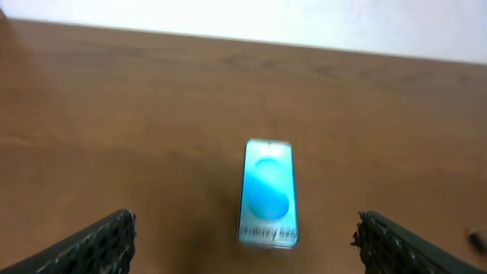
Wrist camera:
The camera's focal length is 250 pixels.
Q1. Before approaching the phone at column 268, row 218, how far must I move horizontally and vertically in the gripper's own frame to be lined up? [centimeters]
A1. Right by 2.8 cm / down by 14.1 cm.

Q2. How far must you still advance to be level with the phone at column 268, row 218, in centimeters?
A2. Approx. 14.9 cm.

